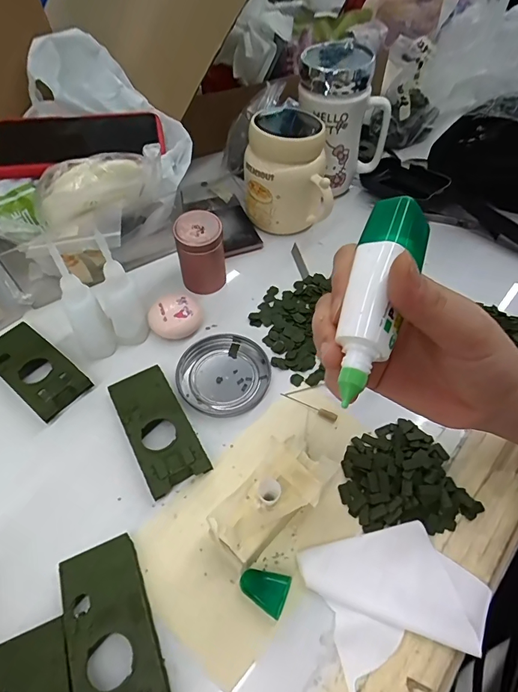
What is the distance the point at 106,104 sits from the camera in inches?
17.33

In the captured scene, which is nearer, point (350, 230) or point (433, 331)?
point (433, 331)

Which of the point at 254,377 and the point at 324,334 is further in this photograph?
the point at 254,377

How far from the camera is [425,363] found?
0.215 m

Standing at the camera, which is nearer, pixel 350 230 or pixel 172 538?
pixel 172 538

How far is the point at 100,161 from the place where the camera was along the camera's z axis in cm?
36.3

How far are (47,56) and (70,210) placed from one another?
0.194m

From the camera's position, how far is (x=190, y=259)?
392mm

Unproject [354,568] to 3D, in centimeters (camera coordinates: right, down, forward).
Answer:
(6.2, 14.3, 26.6)

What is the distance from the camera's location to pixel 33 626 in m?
0.246

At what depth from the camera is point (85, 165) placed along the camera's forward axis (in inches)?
14.05

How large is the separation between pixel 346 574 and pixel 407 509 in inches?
2.47

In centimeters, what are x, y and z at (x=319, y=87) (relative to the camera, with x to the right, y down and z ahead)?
(6.2, -26.2, 41.8)

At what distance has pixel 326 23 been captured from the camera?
1.802 feet

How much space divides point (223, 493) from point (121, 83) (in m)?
0.432

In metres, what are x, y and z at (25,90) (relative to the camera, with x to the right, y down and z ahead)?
(-0.244, -0.267, 0.431)

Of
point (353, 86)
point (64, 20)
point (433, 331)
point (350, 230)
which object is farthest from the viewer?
point (64, 20)

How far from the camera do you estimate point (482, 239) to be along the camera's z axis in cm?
47.1

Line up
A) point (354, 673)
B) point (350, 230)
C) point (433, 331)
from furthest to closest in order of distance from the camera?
point (350, 230) → point (354, 673) → point (433, 331)

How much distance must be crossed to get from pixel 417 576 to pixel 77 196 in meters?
0.387

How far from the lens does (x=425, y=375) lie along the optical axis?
0.220m

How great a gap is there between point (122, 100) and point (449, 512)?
498 millimetres

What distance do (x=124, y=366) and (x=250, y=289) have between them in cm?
14.7
